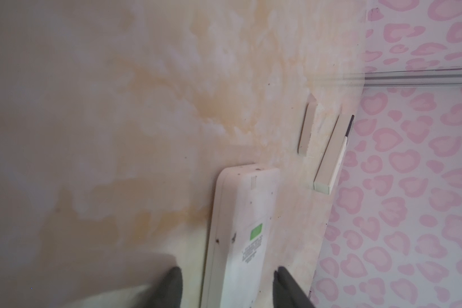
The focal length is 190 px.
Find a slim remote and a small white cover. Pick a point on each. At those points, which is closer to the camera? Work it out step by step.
Slim remote: pixel (330, 153), depth: about 33.0 cm
Small white cover: pixel (306, 128), depth: about 20.4 cm
Comparison: 20.4 < 33.0
Closer: small white cover
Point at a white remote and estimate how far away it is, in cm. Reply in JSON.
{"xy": [244, 219], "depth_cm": 10.6}
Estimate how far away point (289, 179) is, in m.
0.21
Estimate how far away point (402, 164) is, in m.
0.59
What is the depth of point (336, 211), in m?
0.68
